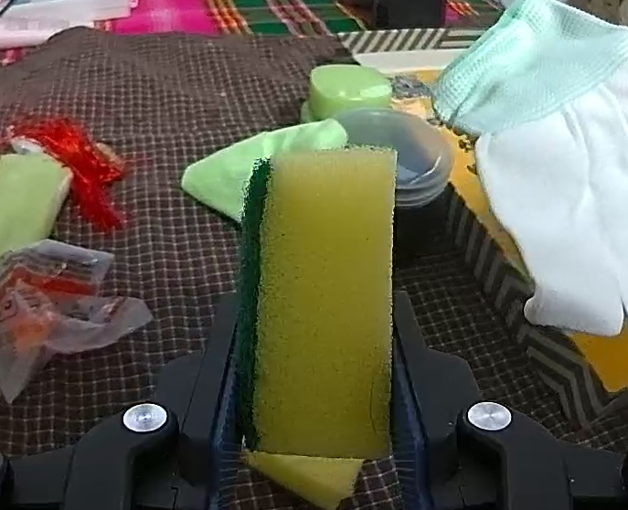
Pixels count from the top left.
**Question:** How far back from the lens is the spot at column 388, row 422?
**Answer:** 9.5 cm.

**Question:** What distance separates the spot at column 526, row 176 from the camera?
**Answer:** 14.3 cm.

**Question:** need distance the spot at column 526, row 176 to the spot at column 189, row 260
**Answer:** 19.2 cm.

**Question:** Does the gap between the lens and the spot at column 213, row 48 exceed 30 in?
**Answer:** Nope.

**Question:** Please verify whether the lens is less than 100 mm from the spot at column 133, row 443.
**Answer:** Yep.

